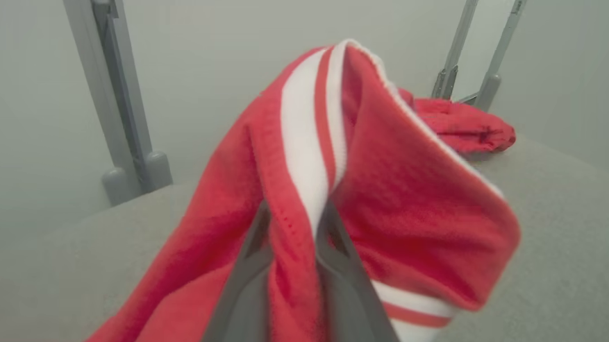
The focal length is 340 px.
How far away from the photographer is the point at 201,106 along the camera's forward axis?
62.5cm

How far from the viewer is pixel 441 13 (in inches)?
38.28

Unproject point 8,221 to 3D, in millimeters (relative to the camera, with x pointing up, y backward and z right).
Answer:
(-76, -491, -443)

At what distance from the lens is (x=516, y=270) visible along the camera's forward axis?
0.274m

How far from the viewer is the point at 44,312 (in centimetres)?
21.9

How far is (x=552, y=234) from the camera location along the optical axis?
320mm

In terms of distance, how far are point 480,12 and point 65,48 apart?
112.3 centimetres

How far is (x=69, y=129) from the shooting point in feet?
1.613

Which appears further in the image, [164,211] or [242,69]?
[242,69]

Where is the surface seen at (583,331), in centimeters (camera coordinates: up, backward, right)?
(-11.7, -23.7, 20.2)

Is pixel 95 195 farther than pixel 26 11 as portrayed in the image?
Yes

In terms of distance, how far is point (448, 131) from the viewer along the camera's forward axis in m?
0.385

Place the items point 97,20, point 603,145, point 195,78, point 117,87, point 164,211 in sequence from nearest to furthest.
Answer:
point 164,211 → point 97,20 → point 117,87 → point 195,78 → point 603,145

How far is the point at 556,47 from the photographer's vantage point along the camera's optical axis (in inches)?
35.98

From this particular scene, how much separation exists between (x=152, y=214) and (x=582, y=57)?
3.529 ft

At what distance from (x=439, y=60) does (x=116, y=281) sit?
1.115m

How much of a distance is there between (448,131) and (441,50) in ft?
2.664

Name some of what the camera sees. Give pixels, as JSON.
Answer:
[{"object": "striped cloth", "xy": [414, 194]}]
